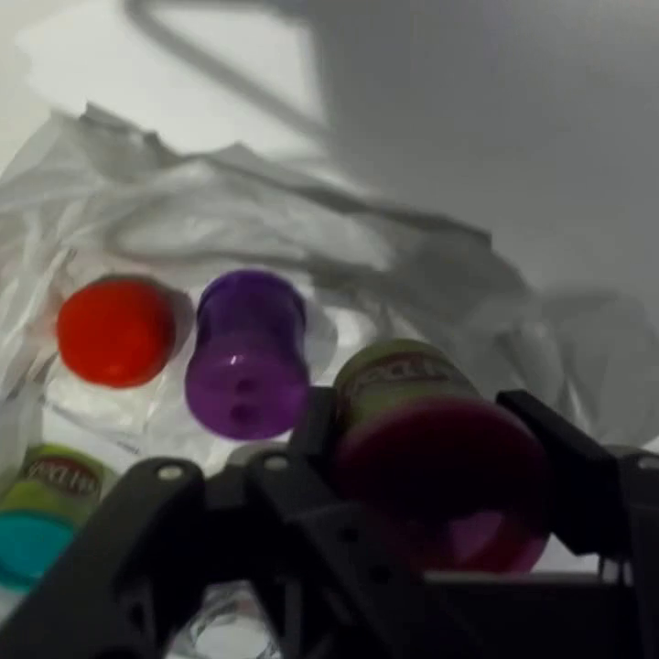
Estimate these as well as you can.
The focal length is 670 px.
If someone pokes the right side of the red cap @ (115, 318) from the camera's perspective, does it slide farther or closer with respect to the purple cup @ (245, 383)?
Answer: farther
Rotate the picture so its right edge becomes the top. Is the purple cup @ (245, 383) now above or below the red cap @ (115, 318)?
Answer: above
